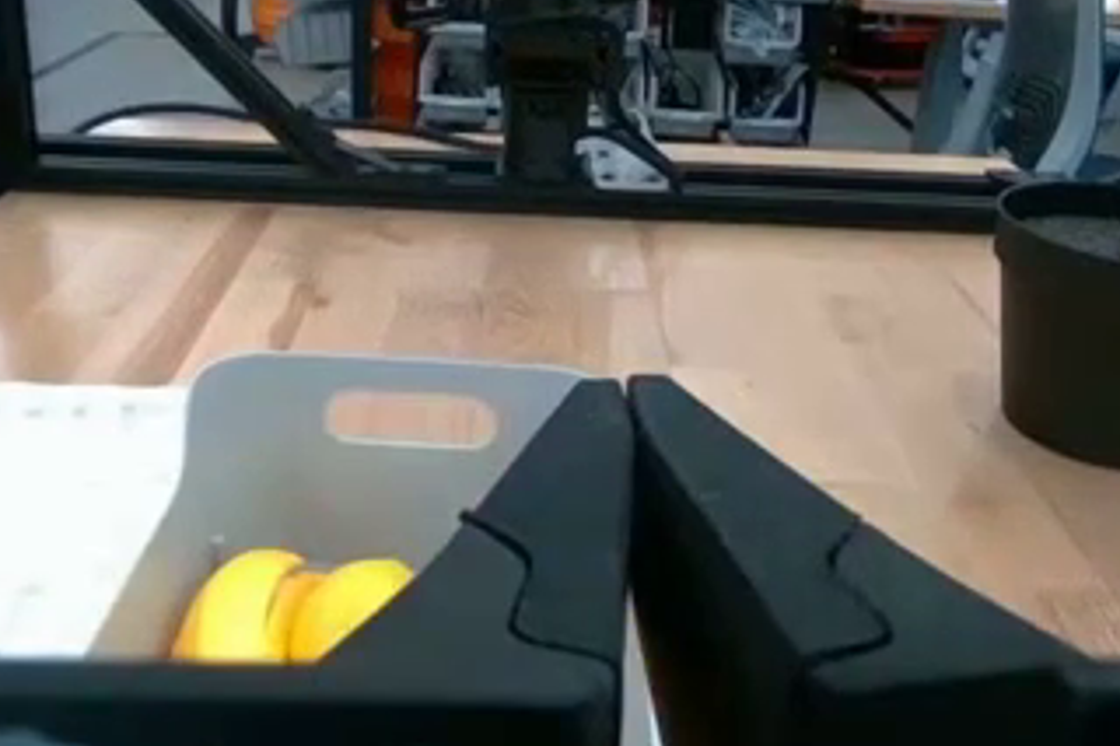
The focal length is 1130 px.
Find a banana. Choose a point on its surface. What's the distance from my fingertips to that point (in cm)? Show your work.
Where the fingertips would meet: pixel (617, 417), depth ≈ 10.9 cm
Banana: pixel (337, 593), depth ≈ 33.4 cm
Ahead = object depth - fingertip depth = 33.4 - 10.9 = 22.5 cm
Right of the fingertips ≈ -6.1 cm
Down from the fingertips ≈ 9.0 cm
Straight-line distance = √(ahead² + right² + down²) = √(22.5² + (-6.1)² + 9.0²) = 25.0 cm
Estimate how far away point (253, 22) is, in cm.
382.8
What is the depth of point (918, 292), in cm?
67.5
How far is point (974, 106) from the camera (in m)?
2.140
